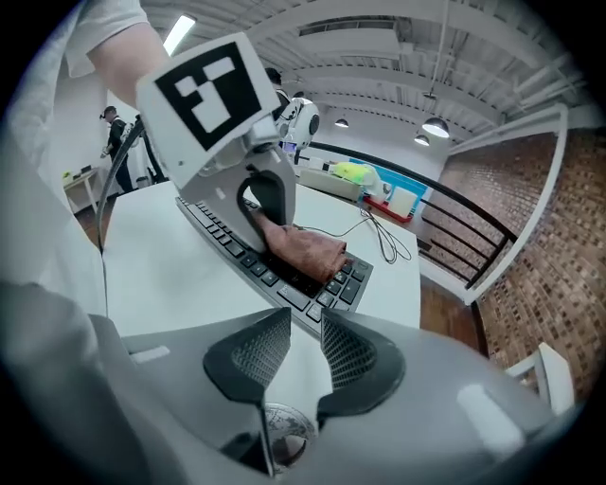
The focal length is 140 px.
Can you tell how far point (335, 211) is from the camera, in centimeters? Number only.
38.5
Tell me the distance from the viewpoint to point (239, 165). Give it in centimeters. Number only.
11.3
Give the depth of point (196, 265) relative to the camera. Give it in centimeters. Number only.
16.4
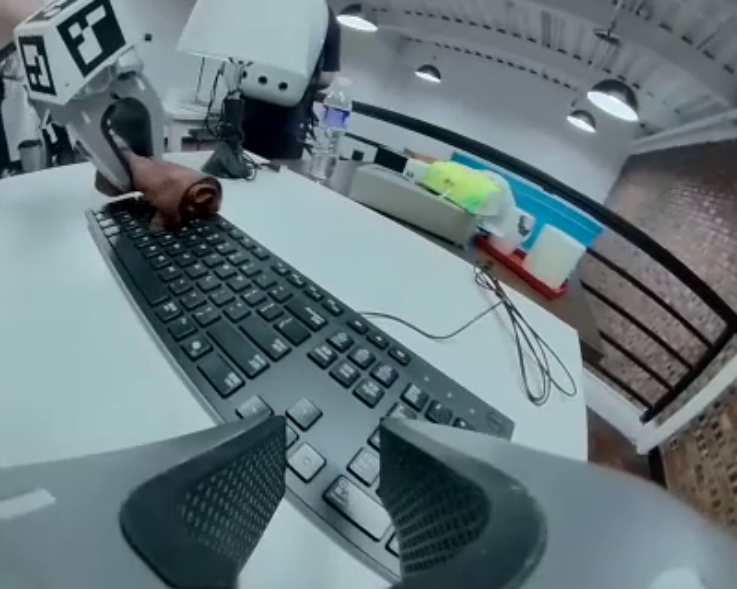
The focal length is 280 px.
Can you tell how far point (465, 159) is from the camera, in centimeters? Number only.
64.1
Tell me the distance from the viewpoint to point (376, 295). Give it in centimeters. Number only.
28.4
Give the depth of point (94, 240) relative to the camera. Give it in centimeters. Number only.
19.8
